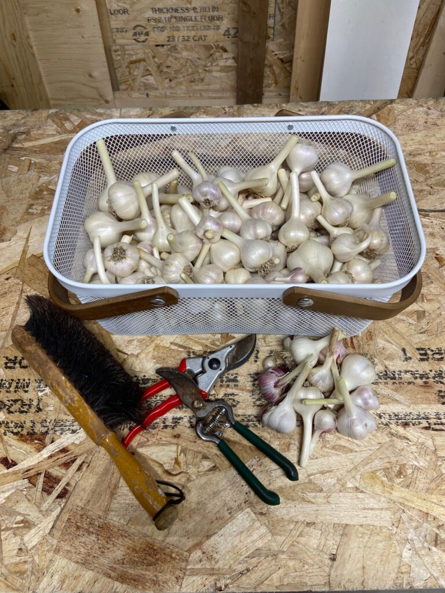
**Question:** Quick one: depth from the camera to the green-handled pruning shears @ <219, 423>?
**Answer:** 26.7 inches

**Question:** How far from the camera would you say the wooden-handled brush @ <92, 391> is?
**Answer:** 26.4 inches

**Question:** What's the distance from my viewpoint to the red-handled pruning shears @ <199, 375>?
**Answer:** 27.8 inches

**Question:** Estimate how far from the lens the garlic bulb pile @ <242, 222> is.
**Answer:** 29.6 inches

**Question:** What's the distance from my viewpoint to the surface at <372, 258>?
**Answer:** 29.4 inches

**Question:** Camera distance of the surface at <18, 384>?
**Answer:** 28.9 inches

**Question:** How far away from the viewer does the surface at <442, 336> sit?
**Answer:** 29.9 inches

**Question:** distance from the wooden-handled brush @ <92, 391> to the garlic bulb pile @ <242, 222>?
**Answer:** 10.0 inches

